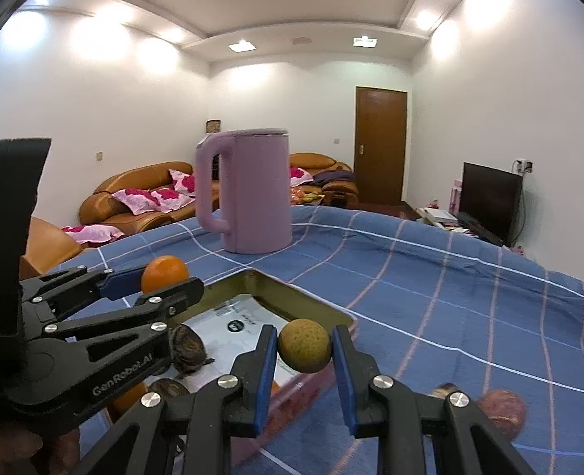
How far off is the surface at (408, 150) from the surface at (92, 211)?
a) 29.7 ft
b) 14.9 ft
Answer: b
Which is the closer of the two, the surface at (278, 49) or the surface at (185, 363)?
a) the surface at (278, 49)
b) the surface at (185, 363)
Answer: b
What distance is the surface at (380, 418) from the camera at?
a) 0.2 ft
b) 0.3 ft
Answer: a
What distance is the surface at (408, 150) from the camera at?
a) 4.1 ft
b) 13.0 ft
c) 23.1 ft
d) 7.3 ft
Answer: b
